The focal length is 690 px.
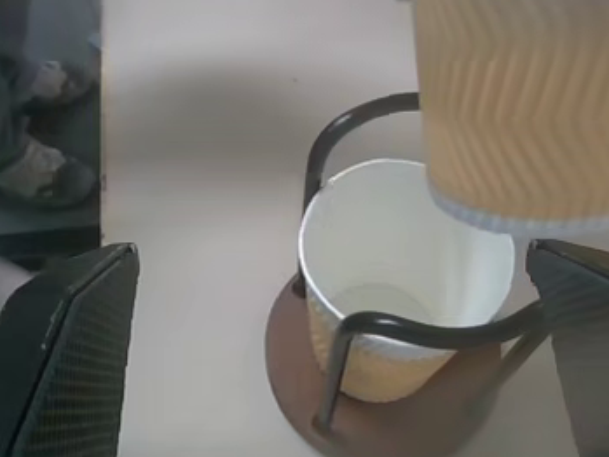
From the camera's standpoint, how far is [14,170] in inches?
48.51

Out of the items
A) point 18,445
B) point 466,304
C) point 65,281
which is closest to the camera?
point 18,445

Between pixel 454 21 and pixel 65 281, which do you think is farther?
pixel 454 21

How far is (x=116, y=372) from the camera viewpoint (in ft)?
0.296

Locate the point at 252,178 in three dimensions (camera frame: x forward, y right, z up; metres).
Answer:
(0.353, -0.027, 0.026)

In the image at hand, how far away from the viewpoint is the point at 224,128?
371 millimetres

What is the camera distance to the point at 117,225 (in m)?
0.334

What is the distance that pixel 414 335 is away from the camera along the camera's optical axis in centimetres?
19.2

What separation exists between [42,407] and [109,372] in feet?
0.074

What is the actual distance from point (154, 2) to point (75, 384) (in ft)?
1.271

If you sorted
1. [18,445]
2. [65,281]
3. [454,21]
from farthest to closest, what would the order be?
[454,21] > [65,281] > [18,445]

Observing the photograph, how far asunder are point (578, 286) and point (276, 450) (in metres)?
0.213

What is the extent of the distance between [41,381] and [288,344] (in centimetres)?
24.1

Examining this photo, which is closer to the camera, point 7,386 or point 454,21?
point 7,386

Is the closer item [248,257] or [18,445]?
[18,445]

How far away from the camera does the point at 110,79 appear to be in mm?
386

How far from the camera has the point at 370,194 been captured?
0.818 feet

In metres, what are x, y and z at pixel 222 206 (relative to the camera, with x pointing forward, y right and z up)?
(0.344, -0.041, 0.011)

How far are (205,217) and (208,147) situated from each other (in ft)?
0.147

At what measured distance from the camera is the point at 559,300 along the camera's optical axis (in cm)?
9.7

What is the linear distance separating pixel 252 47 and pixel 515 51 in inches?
11.09

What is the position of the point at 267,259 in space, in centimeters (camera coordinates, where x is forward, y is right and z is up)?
(32.8, -1.8, -1.4)

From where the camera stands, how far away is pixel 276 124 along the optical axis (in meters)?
0.373
